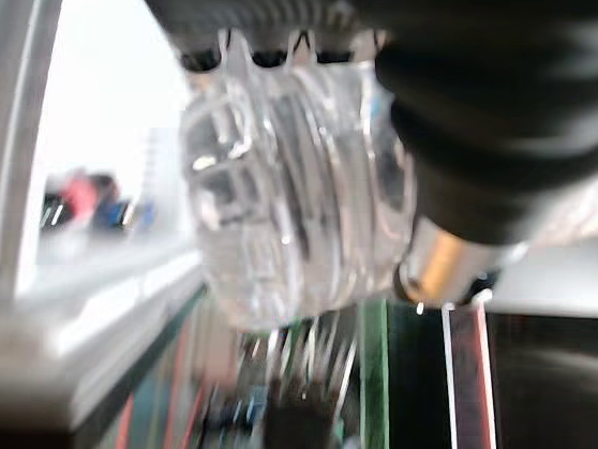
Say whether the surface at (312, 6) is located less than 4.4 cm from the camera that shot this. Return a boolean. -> False
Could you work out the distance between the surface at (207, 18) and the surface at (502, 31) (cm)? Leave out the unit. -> 6.0
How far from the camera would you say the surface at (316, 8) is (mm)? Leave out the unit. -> 70
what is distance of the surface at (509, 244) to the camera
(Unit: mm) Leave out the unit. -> 75
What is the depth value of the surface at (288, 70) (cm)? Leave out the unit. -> 12.3
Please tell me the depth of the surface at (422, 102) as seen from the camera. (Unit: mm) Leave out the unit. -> 61
